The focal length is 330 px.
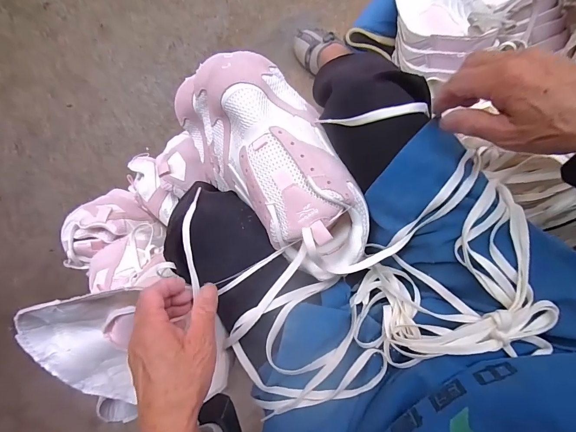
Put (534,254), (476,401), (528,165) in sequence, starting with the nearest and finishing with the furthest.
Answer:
(476,401) < (534,254) < (528,165)

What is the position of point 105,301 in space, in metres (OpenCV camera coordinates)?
(-0.186, 0.087, 0.338)

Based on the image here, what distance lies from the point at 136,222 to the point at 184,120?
220mm

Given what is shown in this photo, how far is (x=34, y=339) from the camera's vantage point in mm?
351

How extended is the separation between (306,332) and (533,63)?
0.289 meters

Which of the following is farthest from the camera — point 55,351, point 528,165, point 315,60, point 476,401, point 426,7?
point 315,60

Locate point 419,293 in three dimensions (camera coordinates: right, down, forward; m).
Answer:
(0.138, 0.082, 0.349)

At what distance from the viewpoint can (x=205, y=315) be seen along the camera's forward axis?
29.3 cm

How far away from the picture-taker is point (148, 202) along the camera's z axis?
1.908ft

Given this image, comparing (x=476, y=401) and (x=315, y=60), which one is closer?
(x=476, y=401)

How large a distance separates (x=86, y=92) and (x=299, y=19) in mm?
555

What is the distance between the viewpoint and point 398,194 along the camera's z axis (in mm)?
327

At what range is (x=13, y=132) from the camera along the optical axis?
84.6 centimetres

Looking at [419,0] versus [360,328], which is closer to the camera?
[360,328]

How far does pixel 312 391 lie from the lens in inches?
12.83

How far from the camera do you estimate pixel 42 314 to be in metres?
0.323

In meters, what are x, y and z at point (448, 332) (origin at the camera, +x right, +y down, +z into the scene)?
(0.143, 0.103, 0.295)

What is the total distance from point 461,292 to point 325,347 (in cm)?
14.6

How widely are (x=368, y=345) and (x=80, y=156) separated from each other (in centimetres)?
82.1

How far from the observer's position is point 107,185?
82.9 centimetres

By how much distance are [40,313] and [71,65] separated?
2.507ft

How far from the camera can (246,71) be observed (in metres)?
0.341
